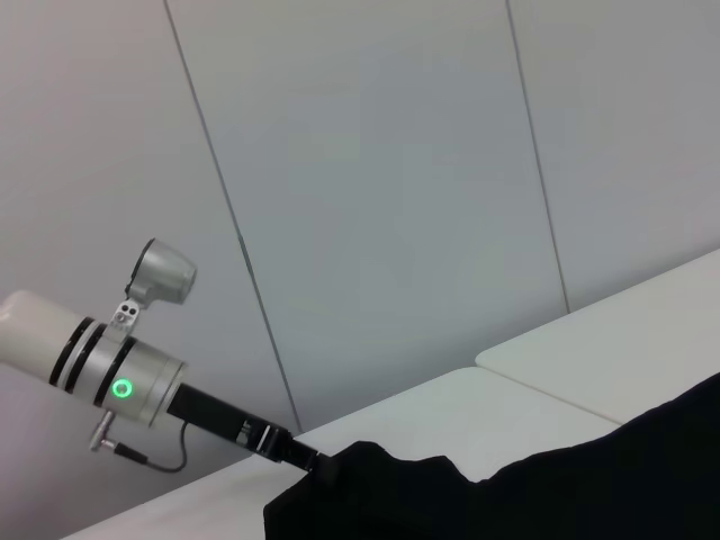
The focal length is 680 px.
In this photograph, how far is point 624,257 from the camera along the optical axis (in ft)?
3.104

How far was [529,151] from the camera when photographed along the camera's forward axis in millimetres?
867

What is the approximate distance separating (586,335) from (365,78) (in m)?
0.392

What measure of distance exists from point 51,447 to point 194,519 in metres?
0.201

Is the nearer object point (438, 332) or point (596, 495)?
point (596, 495)

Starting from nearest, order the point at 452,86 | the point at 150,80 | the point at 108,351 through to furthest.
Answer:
the point at 108,351 < the point at 150,80 < the point at 452,86

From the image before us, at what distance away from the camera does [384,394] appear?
847mm

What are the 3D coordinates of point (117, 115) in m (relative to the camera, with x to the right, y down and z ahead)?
(-0.252, -0.158, 0.694)

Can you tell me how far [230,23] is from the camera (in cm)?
71.7

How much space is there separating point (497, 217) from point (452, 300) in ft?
0.396

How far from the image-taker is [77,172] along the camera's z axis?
0.690 m

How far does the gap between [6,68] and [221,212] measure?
0.242 meters

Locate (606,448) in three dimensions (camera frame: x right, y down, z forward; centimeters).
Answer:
(19.1, 14.1, 54.8)

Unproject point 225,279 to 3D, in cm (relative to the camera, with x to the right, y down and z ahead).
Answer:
(-15.8, 0.9, 76.0)

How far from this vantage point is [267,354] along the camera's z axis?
79.0 cm

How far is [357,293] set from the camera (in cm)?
81.7

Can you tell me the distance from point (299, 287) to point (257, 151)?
16.2 cm

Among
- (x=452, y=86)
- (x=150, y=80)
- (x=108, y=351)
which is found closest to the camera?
(x=108, y=351)

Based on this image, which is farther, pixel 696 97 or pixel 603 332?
pixel 696 97

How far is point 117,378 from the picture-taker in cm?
45.8

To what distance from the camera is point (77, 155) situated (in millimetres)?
688

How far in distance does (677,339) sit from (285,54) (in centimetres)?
51.7

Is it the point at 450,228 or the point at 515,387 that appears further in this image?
the point at 450,228
